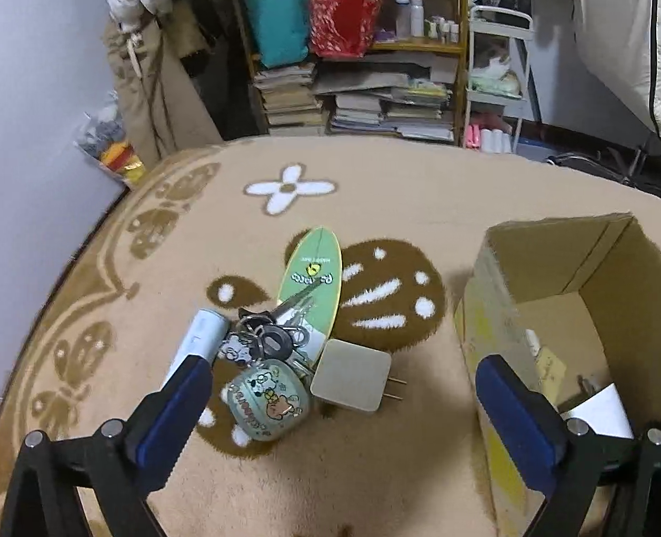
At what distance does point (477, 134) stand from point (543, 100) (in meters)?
0.42

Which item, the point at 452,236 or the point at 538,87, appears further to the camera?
the point at 538,87

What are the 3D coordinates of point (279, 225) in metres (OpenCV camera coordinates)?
(-0.055, -0.046, 0.344)

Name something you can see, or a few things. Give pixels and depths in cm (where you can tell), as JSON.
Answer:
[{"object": "white tube", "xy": [198, 344], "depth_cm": 24.7}, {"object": "cluttered bookshelf", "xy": [365, 43], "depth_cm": 75.5}, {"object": "purple wall", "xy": [7, 133]}, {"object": "round cartoon case", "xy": [269, 399], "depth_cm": 21.6}, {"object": "cardboard box", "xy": [476, 322], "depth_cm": 20.5}, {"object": "green mini skateboard", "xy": [311, 276], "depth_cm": 29.3}]

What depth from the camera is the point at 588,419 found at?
0.529 ft

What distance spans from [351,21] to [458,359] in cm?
86.5

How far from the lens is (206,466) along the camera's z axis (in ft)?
0.68

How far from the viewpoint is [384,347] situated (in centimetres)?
25.5

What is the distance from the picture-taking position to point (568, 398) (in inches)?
7.70

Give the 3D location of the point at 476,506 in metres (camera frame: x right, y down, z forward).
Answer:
(0.101, 0.170, 0.167)

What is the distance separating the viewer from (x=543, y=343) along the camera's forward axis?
22.7 centimetres

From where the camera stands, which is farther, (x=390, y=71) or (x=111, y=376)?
(x=390, y=71)

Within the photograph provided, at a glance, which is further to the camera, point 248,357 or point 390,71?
point 390,71

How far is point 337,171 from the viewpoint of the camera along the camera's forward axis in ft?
1.31

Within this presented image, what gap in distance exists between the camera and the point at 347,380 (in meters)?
0.22

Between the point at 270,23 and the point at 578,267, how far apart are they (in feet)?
3.14

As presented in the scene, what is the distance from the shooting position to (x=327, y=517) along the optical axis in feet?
0.59

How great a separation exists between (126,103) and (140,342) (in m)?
0.97
